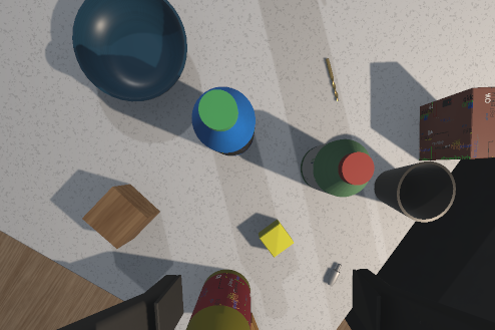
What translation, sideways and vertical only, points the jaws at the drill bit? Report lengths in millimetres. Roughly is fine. right: 86, then up: 178
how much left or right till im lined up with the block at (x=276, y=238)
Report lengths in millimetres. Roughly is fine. right: 13
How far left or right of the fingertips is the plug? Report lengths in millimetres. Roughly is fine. right: 96
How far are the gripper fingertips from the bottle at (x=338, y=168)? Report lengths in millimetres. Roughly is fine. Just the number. 178
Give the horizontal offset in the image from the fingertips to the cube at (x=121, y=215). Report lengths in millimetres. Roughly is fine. left: 168
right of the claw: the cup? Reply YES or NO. YES.
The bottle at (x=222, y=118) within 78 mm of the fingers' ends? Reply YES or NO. NO.
